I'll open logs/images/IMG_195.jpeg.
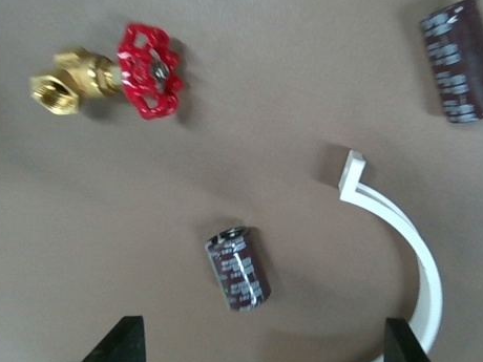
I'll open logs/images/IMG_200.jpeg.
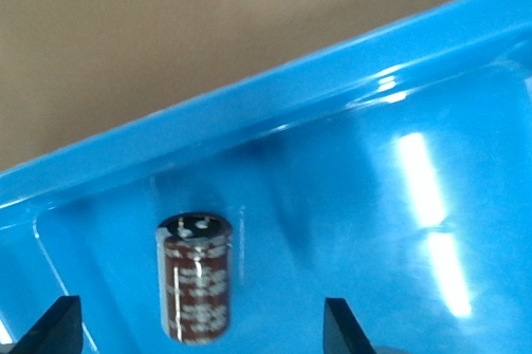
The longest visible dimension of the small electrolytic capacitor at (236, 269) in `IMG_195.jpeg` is 0.052 meters.
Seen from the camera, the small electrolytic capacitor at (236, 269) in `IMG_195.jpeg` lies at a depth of 0.253 meters.
